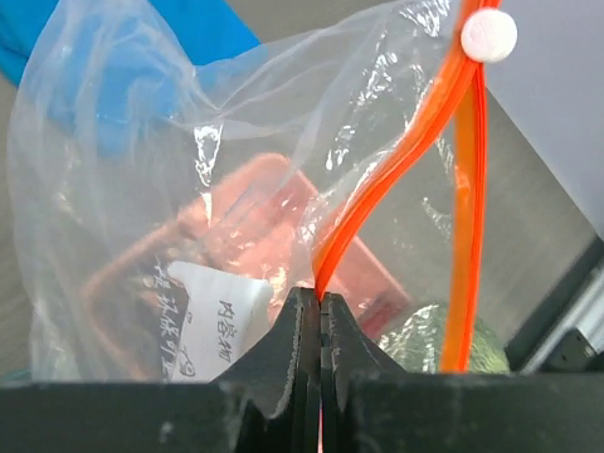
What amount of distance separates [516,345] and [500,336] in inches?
1.11

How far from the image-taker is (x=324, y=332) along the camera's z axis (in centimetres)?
10.5

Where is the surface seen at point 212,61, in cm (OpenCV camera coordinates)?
(-10.3, -19.0, 57.8)

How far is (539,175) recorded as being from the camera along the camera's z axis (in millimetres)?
717

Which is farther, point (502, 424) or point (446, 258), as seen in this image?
point (446, 258)

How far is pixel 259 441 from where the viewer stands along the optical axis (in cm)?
4.3

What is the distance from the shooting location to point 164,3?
575 millimetres

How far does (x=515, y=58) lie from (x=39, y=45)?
0.626 meters

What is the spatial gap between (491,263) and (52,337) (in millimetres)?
515

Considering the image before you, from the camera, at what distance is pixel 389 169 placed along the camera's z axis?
0.149 m

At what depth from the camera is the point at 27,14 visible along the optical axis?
516 millimetres

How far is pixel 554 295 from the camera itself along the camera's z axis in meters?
0.662

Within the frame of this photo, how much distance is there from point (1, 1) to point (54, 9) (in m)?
0.046

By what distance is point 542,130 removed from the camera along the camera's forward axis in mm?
740

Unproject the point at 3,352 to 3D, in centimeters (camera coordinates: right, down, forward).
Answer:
(-26.4, 11.2, 44.6)

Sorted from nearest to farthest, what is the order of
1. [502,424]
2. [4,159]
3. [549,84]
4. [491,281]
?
[502,424], [4,159], [491,281], [549,84]

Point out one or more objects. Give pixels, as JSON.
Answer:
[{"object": "zip-top bag", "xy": [115, 162]}, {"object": "zipper", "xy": [398, 175]}]

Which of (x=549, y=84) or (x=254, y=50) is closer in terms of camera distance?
(x=254, y=50)
